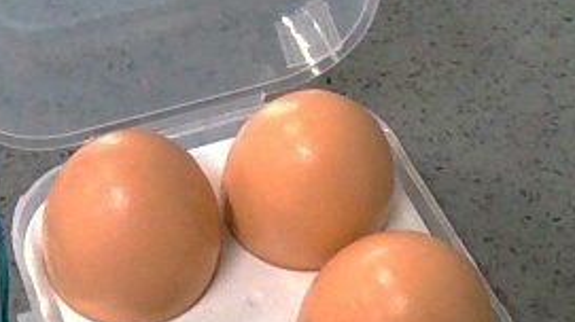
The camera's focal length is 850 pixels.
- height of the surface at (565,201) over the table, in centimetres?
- 0.0 cm
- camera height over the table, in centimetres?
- 20.1 cm
